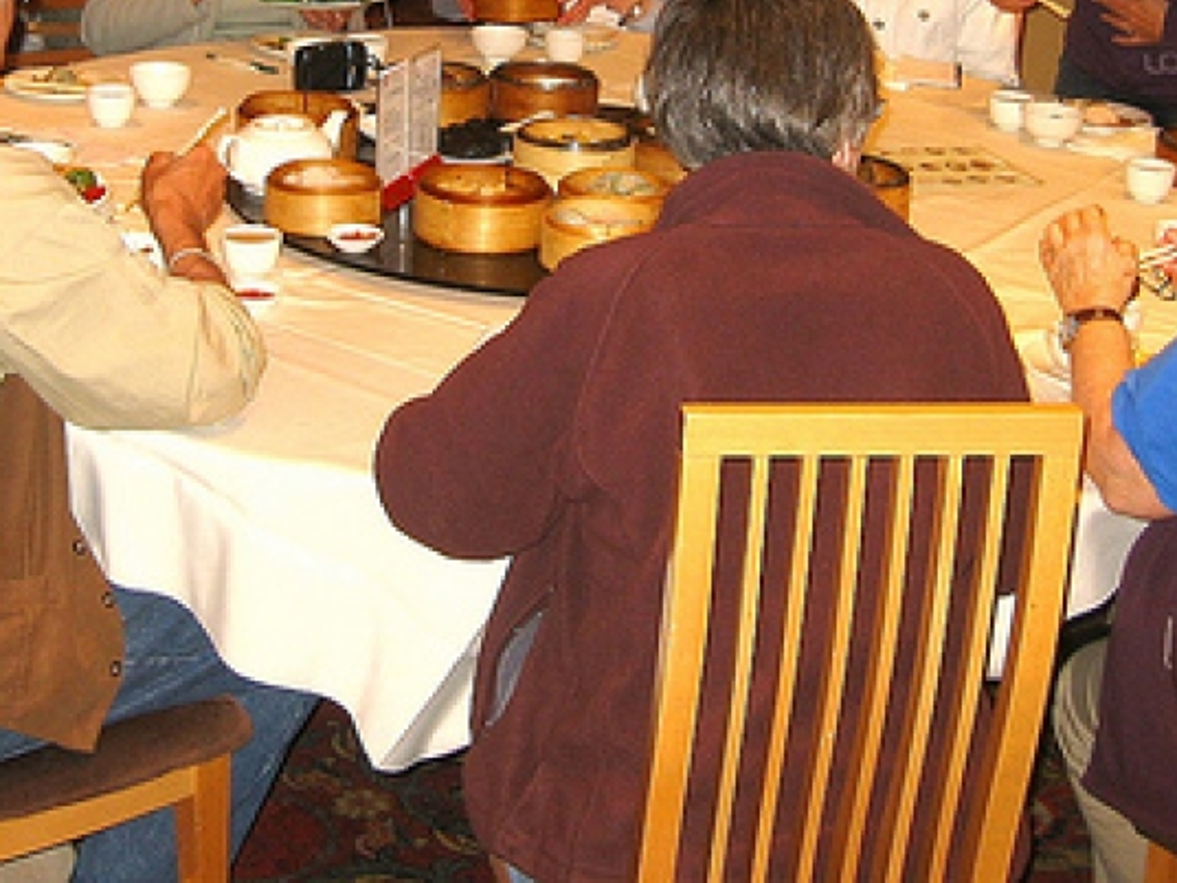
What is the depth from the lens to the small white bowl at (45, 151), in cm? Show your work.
Opposite edges: (13, 141), (67, 165)
Actual size across the view ≈ 7.8 cm
Size in pixels = √((67 - 13)² + (165 - 141)²) = 59 px
Focal length ≈ 1940 px
Distance = focal length × actual size / size in pixels = 1940 × 7.8 / 59 = 256.5 cm
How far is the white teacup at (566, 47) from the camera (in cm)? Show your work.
Opposite edges: (544, 45), (584, 45)
Actual size across the view ≈ 7.1 cm
Size in pixels = 584 - 544 = 40 px
Distance = focal length × actual size / size in pixels = 1940 × 7.1 / 40 = 344.4 cm
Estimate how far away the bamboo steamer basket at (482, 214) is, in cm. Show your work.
Opposite edges: (412, 202), (549, 202)
Actual size across the view ≈ 16.4 cm
Size in pixels = 549 - 412 = 137 px
Distance = focal length × actual size / size in pixels = 1940 × 16.4 / 137 = 232.2 cm
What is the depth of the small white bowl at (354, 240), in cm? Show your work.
Opposite edges: (326, 237), (383, 237)
Actual size across the view ≈ 6.9 cm
Size in pixels = 383 - 326 = 57 px
Distance = focal length × actual size / size in pixels = 1940 × 6.9 / 57 = 234.8 cm
